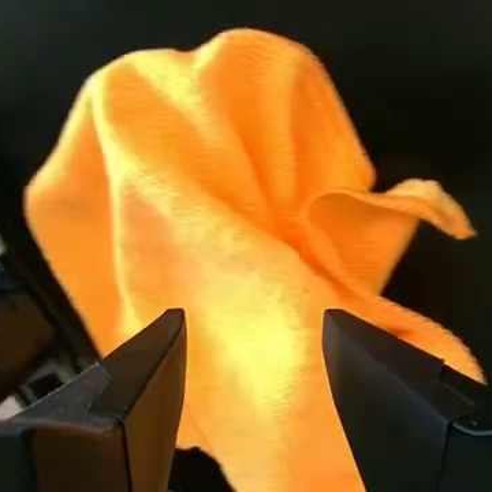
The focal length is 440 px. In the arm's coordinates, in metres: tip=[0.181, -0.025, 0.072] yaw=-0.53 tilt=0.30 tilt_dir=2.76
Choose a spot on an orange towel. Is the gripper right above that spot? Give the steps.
Orange towel: pixel (239, 192)
Going straight down, the gripper lands at: (283, 264)
Error right in the picture: about -0.018 m
Error up in the picture: about 0.019 m
Picture right, in the arm's axes = (cos(yaw), sin(yaw)) = (cos(-0.53), sin(-0.53)) = (0.863, -0.506)
Picture up, in the arm's axes = (-sin(yaw), cos(yaw)) = (0.506, 0.863)
Move = error right * picture right + error up * picture up = -0.018 * (0.863, -0.506) + 0.019 * (0.506, 0.863) = (-0.006, 0.026) m
New position = tip + move = (0.181, -0.025) + (-0.006, 0.026) = (0.175, 0.001) m
Length of the move = sqrt((-0.006)^2 + 0.026^2) = 0.027 m
Lined up (within 0.02 m)? 0.027 >= 0.02, so no
